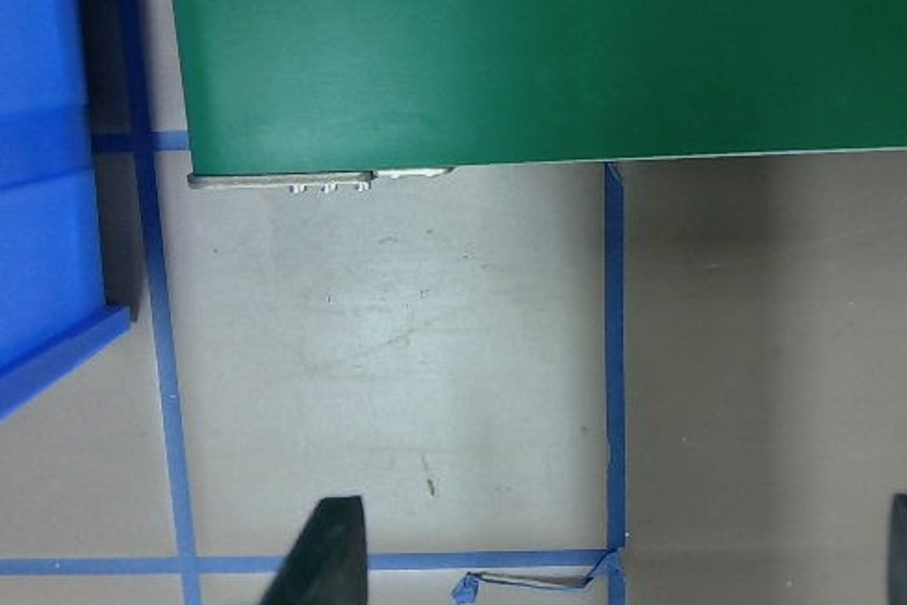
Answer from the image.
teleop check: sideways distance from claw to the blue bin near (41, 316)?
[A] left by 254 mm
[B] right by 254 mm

[A]

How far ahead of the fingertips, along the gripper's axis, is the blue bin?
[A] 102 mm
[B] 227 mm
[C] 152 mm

[B]

